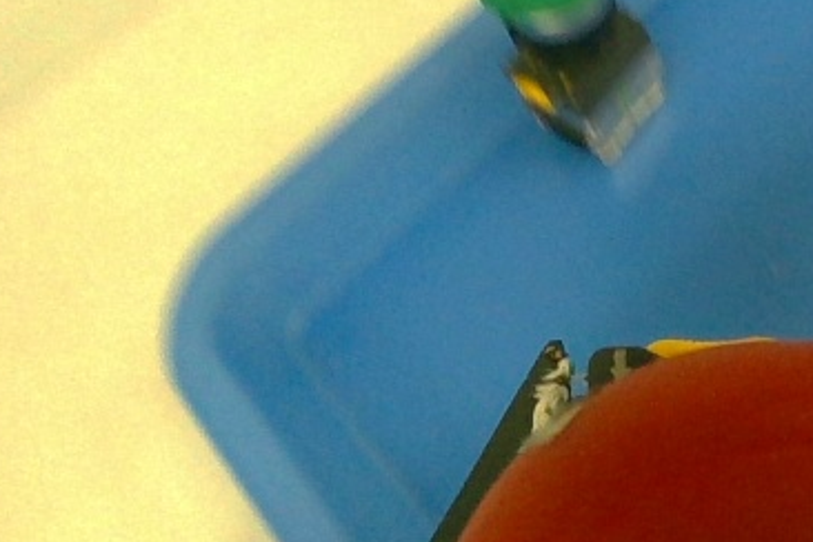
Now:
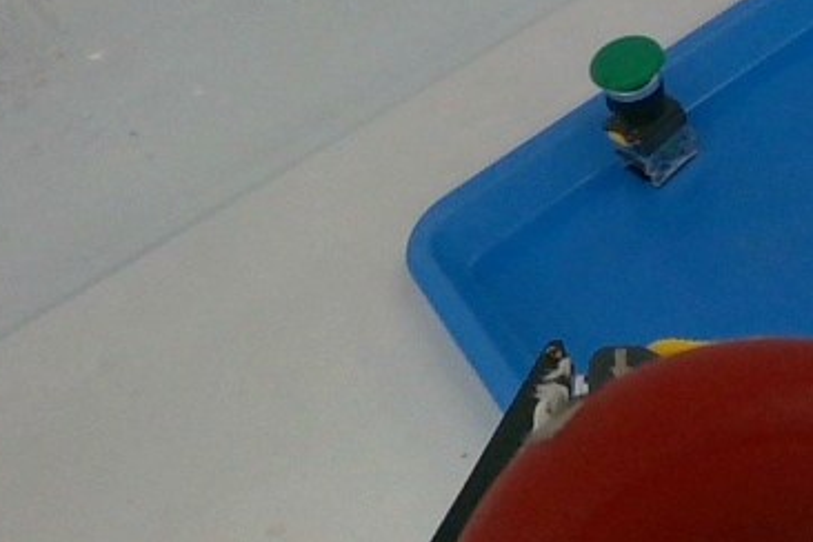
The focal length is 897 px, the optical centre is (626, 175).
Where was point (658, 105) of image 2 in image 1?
[603, 33]
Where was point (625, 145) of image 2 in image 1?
[547, 103]
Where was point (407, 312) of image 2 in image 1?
[193, 427]
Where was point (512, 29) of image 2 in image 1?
out of view
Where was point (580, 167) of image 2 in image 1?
[468, 134]
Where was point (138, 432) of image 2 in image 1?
out of view
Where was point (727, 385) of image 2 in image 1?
on the gripper
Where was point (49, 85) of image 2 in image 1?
out of view
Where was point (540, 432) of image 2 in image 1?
on the gripper
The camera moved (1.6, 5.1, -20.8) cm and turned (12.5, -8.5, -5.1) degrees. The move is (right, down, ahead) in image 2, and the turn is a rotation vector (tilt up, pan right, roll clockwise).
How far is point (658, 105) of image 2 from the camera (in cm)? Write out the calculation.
Match in image 1: (603, 33)
Lens distortion: small
Corrected for the turn = (603, 33) rotated by (-12.5, 8.5, 5.1) degrees = (741, 234)
Disparity in y = 234 - 105 = 129 px
Pixels from centre = 234 - 175 = 59 px
Depth = (focal length * move down - pixels from centre * move ahead) / disparity = (897 * 5.1 - 59 * (-20.8)) / 129 = (4574.7 - (-1227.2)) / 129 = 5801.9 / 129 = 45.0 cm
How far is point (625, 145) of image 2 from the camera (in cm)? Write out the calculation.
Match in image 1: (547, 103)
Lens distortion: small
Corrected for the turn = (547, 103) rotated by (-12.5, 8.5, 5.1) degrees = (679, 299)
Disparity in y = 299 - 145 = 154 px
Pixels from centre = 299 - 175 = 124 px
Depth = (focal length * move down - pixels from centre * move ahead) / disparity = (897 * 5.1 - 124 * (-20.8)) / 154 = (4574.7 - (-2579.2)) / 154 = 7153.9 / 154 = 46.5 cm
